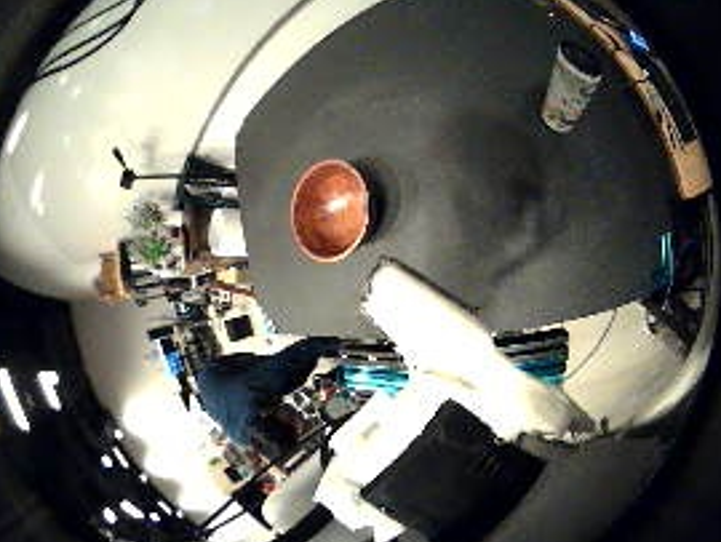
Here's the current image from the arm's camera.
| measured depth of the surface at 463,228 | 31.4 centimetres |
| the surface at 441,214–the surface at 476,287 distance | 13.3 centimetres |
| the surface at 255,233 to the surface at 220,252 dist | 61.2 centimetres |
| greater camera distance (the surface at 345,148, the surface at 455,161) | the surface at 345,148 |
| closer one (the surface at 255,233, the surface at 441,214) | the surface at 441,214 |
